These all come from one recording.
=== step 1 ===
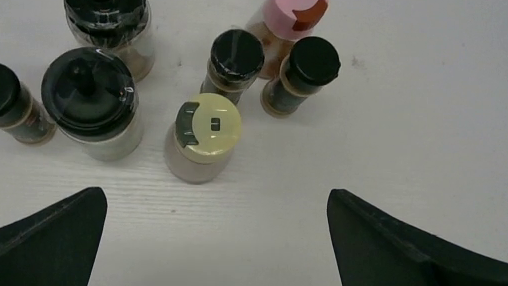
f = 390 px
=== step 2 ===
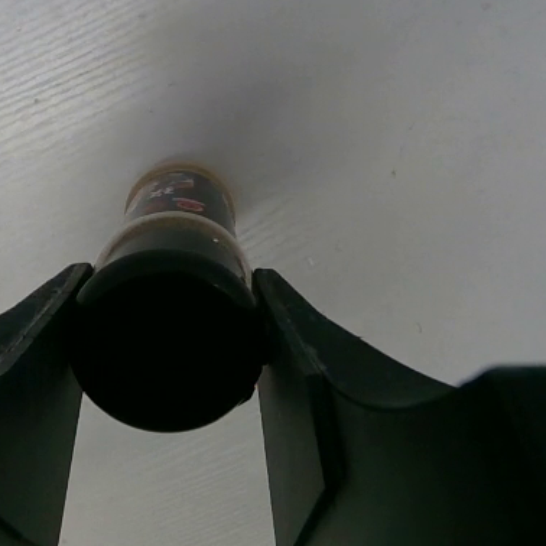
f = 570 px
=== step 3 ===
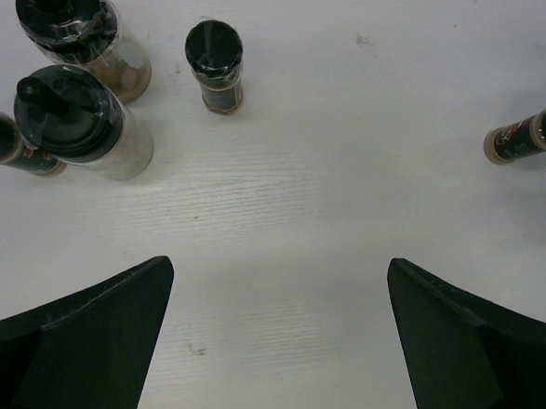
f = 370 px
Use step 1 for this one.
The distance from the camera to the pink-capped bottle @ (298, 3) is thirty centimetres.
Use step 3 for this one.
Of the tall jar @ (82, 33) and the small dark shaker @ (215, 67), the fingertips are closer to the small dark shaker.
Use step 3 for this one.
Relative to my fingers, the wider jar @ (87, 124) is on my left.
